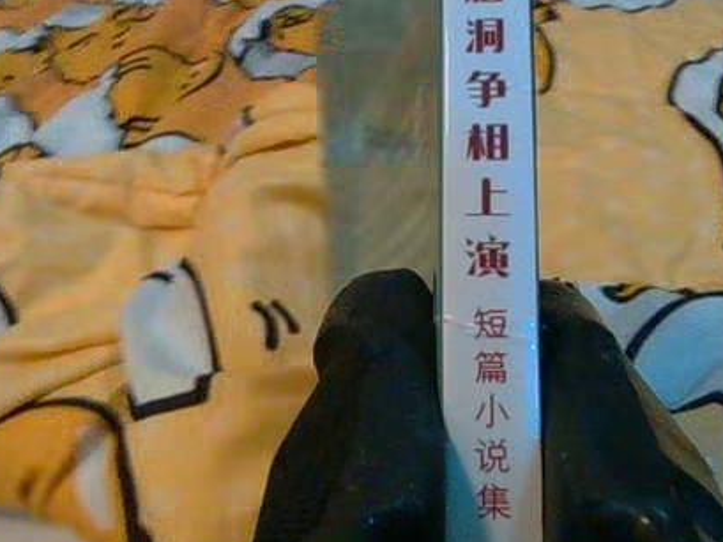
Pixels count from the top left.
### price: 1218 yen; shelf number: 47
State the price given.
1218 yen

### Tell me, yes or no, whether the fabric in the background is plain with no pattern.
No, it's patterned

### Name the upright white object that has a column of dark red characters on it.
A book, seen from its spine

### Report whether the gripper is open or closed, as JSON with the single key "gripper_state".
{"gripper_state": "closed"}

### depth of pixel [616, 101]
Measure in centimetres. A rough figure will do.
47

